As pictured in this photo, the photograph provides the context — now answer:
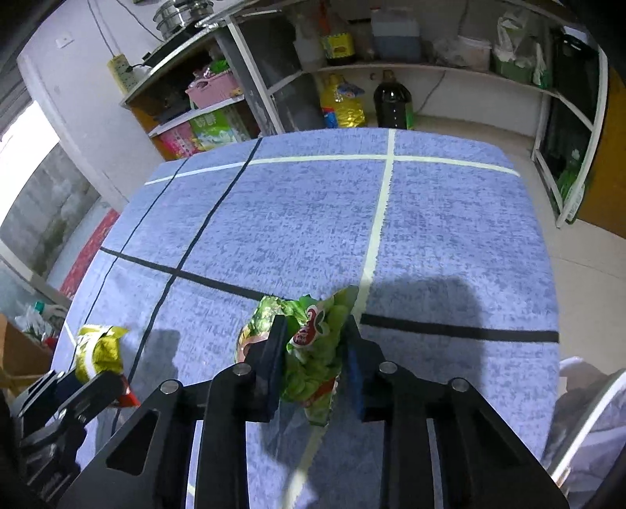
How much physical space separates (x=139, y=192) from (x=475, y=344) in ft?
1.703

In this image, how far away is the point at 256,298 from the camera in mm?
161

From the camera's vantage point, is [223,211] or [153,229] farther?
[153,229]

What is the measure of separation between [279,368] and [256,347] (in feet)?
0.039

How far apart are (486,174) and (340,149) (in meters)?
0.147

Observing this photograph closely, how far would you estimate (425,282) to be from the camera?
132mm

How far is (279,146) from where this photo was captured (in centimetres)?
26.4

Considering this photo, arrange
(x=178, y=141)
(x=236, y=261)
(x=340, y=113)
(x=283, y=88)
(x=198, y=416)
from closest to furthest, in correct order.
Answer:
1. (x=198, y=416)
2. (x=236, y=261)
3. (x=283, y=88)
4. (x=340, y=113)
5. (x=178, y=141)

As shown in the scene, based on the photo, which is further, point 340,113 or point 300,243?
point 340,113

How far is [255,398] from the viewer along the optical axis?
0.065m

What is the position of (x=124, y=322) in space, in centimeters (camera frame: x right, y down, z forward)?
(-19.3, 6.1, 18.7)

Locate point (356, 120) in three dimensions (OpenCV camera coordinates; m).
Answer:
(0.183, -0.586, 0.854)

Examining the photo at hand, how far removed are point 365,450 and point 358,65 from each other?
0.946 meters

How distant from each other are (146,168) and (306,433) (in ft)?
4.286

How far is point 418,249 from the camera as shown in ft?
0.474

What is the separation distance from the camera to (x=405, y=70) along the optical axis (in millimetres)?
663

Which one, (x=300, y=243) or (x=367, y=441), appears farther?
(x=300, y=243)

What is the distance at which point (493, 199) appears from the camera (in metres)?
0.146

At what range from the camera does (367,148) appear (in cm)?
21.7

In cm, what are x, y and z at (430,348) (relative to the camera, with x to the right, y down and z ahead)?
(6.3, 4.5, 11.2)

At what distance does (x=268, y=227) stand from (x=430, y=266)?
127 mm

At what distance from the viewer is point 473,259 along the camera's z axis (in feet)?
0.422

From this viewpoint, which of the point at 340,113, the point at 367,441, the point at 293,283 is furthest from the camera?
the point at 340,113
